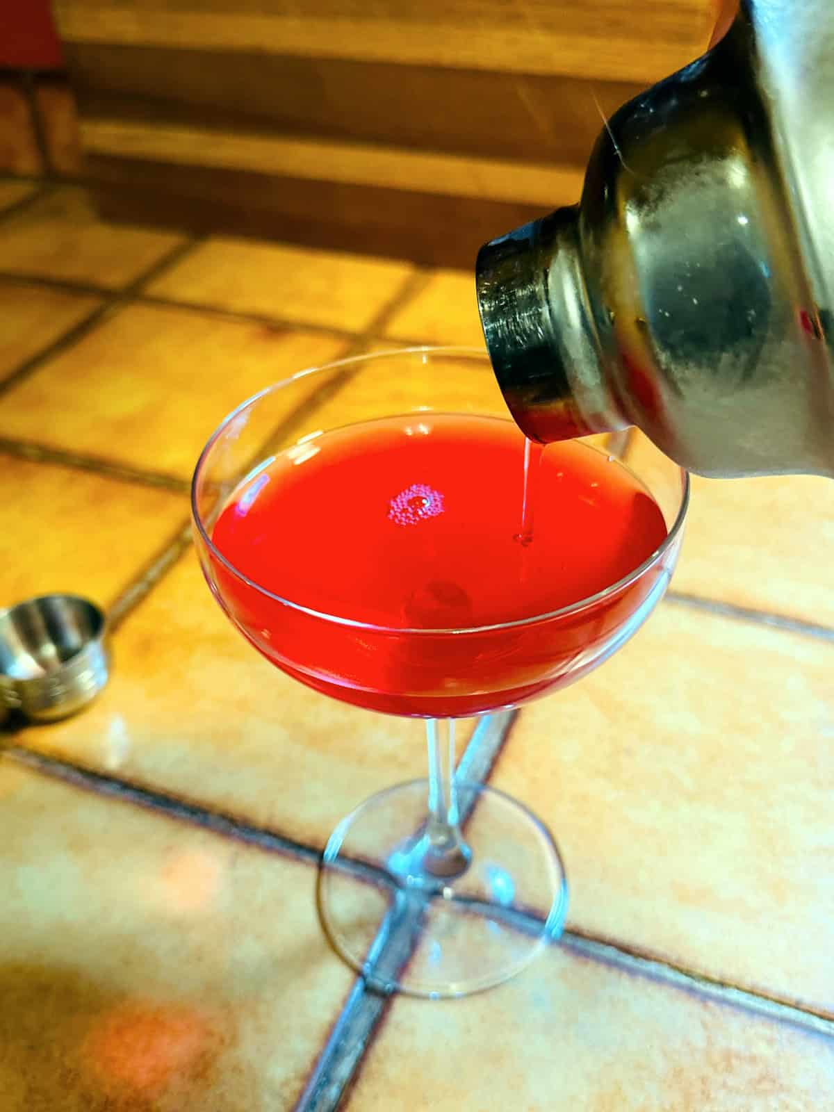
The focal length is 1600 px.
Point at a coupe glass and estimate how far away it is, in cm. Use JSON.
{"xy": [442, 828], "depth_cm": 42.1}
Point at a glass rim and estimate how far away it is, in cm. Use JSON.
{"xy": [415, 628], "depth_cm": 34.2}
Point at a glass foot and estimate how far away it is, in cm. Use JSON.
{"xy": [436, 906], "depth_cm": 41.3}
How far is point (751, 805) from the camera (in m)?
0.42
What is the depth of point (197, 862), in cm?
41.0
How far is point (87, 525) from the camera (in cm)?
52.0
